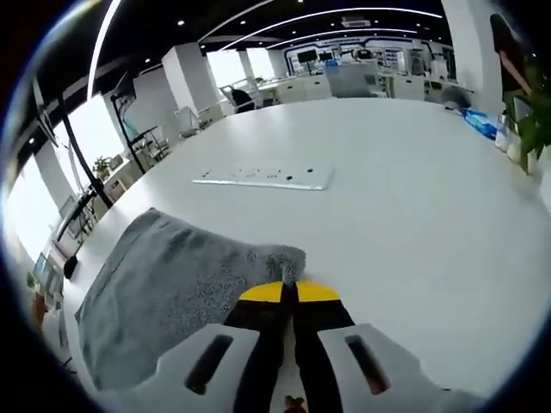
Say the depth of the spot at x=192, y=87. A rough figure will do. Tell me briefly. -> Maybe 3204 millimeters.
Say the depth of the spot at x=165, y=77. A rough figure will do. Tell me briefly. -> Maybe 3319 millimeters.
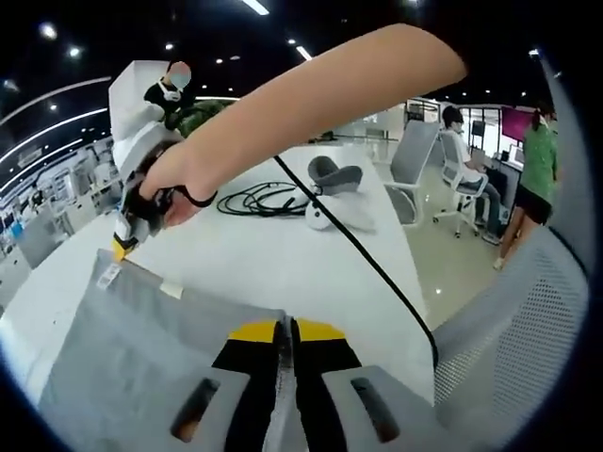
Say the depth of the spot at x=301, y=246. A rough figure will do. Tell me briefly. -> Maybe 344 millimeters.
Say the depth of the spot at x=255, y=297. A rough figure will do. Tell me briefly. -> Maybe 248 millimeters.
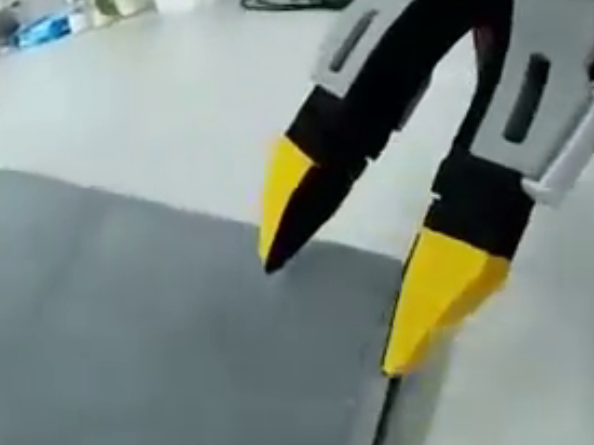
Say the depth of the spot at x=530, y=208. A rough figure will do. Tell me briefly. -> Maybe 113 millimeters.
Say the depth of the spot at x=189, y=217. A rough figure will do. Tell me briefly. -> Maybe 260 millimeters.
